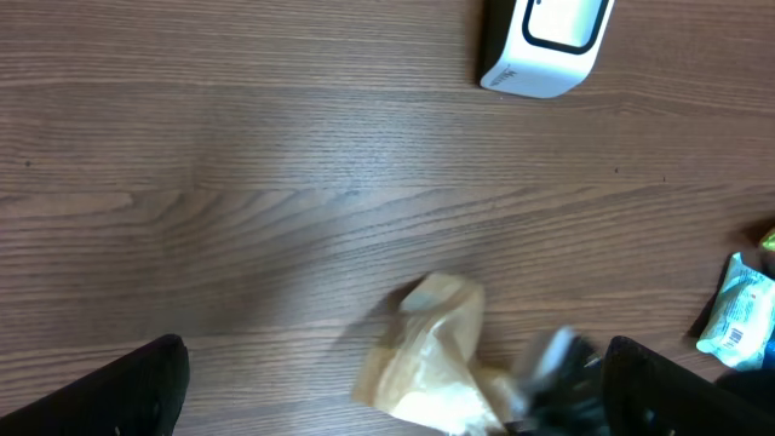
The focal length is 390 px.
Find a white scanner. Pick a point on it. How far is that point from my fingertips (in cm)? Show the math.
Where the fingertips would meet: at (385, 358), depth: about 9.5 cm
White scanner: at (541, 32), depth: about 32.4 cm
Ahead = object depth - fingertip depth = 32.4 - 9.5 = 22.9 cm
Right of the fingertips: about 12.7 cm
Down from the fingertips: about -18.9 cm
Straight-line distance = sqrt(ahead^2 + right^2 + down^2) = sqrt(22.9^2 + 12.7^2 + (-18.9)^2) = 32.3 cm
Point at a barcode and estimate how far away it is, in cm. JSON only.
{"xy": [735, 334], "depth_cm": 43.5}
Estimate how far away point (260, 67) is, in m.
0.337
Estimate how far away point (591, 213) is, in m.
0.424
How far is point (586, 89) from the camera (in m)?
0.414
